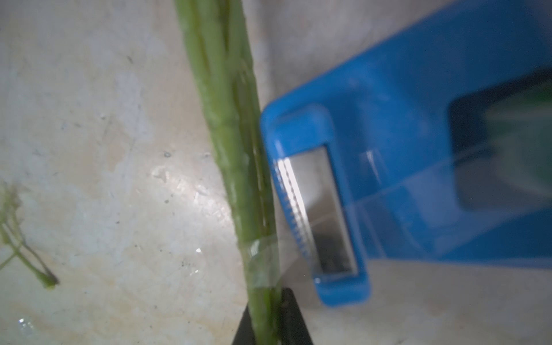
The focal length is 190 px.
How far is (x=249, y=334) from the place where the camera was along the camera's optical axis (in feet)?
0.215

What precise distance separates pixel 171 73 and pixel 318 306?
0.116 meters

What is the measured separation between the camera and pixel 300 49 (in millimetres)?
66

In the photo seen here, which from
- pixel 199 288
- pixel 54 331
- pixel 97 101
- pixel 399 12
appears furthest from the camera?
pixel 54 331

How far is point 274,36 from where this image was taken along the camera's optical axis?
0.066 metres

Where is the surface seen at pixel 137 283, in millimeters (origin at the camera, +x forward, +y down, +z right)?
(108, 54, -75)

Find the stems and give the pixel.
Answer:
(226, 119)

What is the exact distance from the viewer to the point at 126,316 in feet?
0.383

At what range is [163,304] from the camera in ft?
0.359

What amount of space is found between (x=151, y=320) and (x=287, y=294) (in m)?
0.089

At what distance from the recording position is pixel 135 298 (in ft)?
0.366

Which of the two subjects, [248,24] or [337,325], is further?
[337,325]

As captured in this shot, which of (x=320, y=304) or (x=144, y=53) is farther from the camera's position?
(x=320, y=304)

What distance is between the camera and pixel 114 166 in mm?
89

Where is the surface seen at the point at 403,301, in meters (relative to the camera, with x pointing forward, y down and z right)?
(0.088, 0.052, 0.059)

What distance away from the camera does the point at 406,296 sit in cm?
8.7

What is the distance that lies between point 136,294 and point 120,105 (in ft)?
0.314

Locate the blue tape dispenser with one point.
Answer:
(418, 134)

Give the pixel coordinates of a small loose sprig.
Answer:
[17, 239]

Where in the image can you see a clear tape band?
[262, 263]

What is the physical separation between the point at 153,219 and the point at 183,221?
0.015 meters
